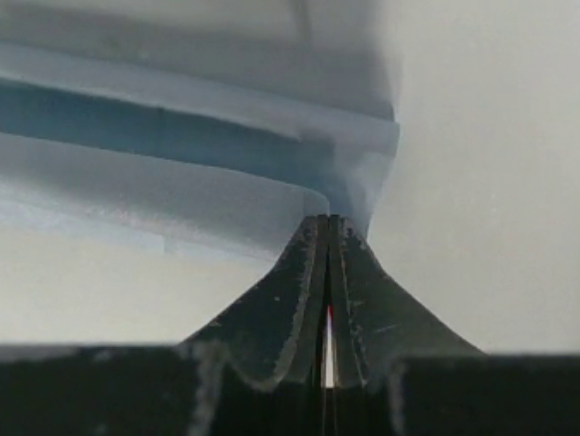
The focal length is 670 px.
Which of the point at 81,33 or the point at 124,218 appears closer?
the point at 81,33

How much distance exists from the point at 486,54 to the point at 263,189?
2.39 inches

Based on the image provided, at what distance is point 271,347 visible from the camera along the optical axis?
0.08 m

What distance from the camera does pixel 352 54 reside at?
0.15m

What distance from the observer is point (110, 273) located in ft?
0.68

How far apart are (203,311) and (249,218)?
0.191ft

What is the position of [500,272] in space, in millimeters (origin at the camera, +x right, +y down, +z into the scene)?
(60, 15, 190)

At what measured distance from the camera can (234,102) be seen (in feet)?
0.51

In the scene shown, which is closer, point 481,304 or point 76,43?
point 76,43

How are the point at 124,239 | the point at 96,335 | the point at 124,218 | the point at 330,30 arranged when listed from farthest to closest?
the point at 96,335
the point at 124,239
the point at 124,218
the point at 330,30

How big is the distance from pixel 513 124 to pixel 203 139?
0.07 m

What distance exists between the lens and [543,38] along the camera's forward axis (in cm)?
14.0

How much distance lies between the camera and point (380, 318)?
9.0 centimetres

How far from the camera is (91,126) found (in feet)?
0.54

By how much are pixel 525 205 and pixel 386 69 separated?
5.5 centimetres

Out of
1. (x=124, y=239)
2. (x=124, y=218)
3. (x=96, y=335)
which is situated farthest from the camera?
(x=96, y=335)

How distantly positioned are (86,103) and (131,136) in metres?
0.01

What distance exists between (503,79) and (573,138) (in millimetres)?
25

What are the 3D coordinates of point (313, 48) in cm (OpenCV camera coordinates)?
(0.5, -3.8, 14.8)

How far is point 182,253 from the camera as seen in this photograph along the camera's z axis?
19.6 cm

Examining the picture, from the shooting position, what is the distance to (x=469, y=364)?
0.113ft

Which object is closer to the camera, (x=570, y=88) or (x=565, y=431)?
(x=565, y=431)

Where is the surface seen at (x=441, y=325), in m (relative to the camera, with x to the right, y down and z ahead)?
(0.020, 0.014, 0.088)
